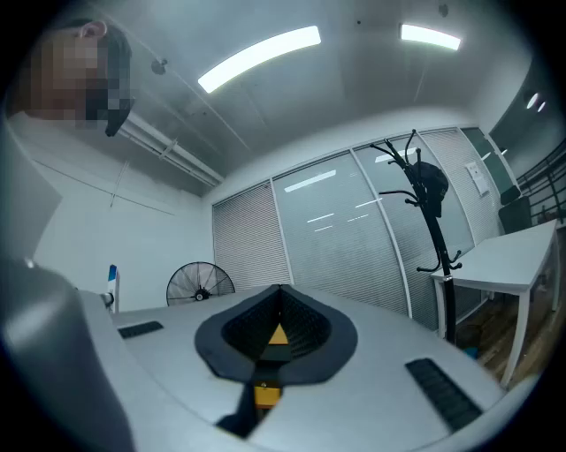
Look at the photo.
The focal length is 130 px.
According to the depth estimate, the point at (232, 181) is 2.03 m from the camera.
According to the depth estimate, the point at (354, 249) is 1.23 m from the camera.
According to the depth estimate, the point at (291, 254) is 1.44 m from the camera.
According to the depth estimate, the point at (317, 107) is 1.82 m from the camera.
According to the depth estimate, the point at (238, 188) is 1.94 m from the camera.
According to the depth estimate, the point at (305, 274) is 1.34 m from the camera.
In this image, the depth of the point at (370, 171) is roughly 1.34 m.
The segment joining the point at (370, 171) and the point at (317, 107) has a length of 1.51 m.
